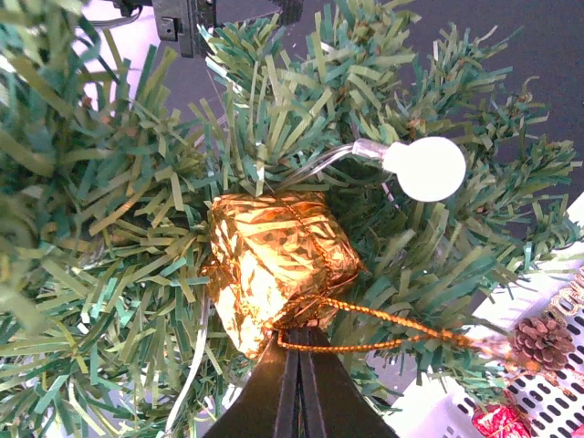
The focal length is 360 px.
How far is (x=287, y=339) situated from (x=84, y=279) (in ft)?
0.159

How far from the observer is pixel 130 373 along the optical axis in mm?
101

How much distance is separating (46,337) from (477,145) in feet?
0.542

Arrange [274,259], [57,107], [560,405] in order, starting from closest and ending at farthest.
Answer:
[57,107] < [274,259] < [560,405]

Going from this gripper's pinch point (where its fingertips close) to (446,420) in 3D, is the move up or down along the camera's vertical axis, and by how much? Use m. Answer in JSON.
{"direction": "down", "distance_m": 0.159}

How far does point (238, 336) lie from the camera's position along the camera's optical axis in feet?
0.296

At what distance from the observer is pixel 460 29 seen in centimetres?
37.4

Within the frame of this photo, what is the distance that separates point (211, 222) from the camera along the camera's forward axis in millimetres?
93

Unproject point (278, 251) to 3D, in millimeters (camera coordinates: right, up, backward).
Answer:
(-2, -7, -85)

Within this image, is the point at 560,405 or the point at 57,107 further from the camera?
the point at 560,405

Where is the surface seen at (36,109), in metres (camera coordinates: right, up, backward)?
(-0.044, 0.019, -0.062)

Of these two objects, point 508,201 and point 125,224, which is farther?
point 508,201

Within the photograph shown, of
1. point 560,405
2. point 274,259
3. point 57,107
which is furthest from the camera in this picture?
point 560,405

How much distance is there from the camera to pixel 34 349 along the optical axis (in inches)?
3.59

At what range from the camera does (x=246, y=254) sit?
84 millimetres

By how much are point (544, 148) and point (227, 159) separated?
0.135 metres

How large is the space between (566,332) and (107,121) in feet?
1.202

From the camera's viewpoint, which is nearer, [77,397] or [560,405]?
[77,397]

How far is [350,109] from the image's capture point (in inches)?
3.74

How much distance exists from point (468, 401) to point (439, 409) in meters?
0.029

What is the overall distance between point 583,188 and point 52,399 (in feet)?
1.086

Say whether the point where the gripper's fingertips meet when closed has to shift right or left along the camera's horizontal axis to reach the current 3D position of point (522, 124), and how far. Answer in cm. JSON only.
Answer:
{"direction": "right", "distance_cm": 9.5}

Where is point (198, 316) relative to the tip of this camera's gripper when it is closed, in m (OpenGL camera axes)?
(-0.029, 0.006, -0.007)

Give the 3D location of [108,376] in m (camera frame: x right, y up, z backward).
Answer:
(-0.053, -0.046, -0.103)

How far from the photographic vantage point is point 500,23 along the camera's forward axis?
1.163ft

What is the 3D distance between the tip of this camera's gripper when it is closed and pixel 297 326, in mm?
14

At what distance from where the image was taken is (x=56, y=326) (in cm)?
9.0
